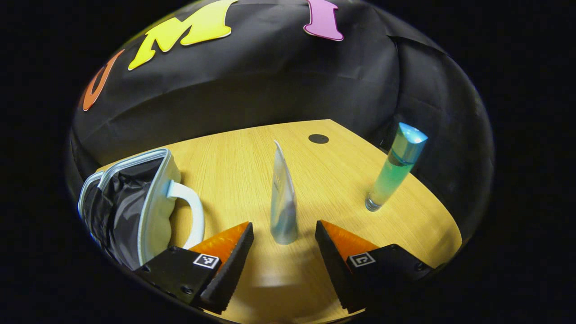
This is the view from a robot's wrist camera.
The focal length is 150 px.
With the surface at <194, 203> set to zero depth, the surface at <245, 96> sits at twenty-one centimetres.
Measured from the camera, the closer of the surface at <361, 106> and the surface at <289, 98> is the surface at <289, 98>.
Judging by eye, the surface at <354, 227> is sixteen centimetres from the camera.
The distance between the lens and the surface at <167, 179> is sixteen centimetres.
The straight-line distance between the surface at <361, 106> and the surface at <245, 96> is forty-four centimetres.
The real-world distance between the surface at <289, 98> and the surface at <167, 179> is approximately forty centimetres.
The picture puts the surface at <258, 62> at a depth of twenty-nine centimetres.
